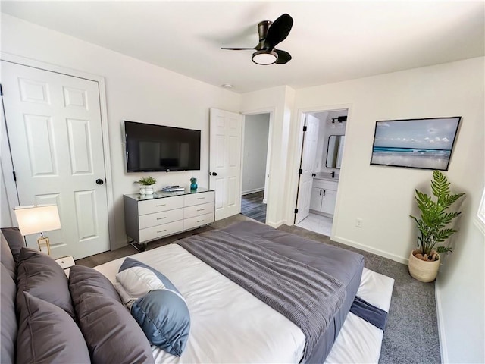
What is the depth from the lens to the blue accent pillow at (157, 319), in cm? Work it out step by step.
Edges: (167, 289), (168, 353)
Real size parallel to the image plane ≈ 28.5 cm
Size in the image = √((168 − 167)² + (353 − 289)²) = 64 px
Focal length ≈ 200 px
Distance from the camera = focal length × real size ÷ size in the image = 200 × 28.5 ÷ 64 = 89.1 cm
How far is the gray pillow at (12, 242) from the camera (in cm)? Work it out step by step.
Edges: (1, 227), (17, 261)
Real size parallel to the image plane ≈ 22.1 cm
Size in the image = √((17 − 1)² + (261 − 227)²) = 38 px
Distance from the camera = focal length × real size ÷ size in the image = 200 × 22.1 ÷ 38 = 116.3 cm
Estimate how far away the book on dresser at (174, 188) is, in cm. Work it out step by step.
Edges: (161, 188), (184, 188)
Real size parallel to the image plane ≈ 34.1 cm
Size in the image = 184 − 161 = 23 px
Distance from the camera = focal length × real size ÷ size in the image = 200 × 34.1 ÷ 23 = 296.5 cm
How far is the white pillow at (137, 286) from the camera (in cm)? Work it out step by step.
Edges: (117, 292), (156, 274)
Real size parallel to the image plane ≈ 22.6 cm
Size in the image = √((156 − 117)² + (292 − 274)²) = 43 px
Distance from the camera = focal length × real size ÷ size in the image = 200 × 22.6 ÷ 43 = 105.1 cm
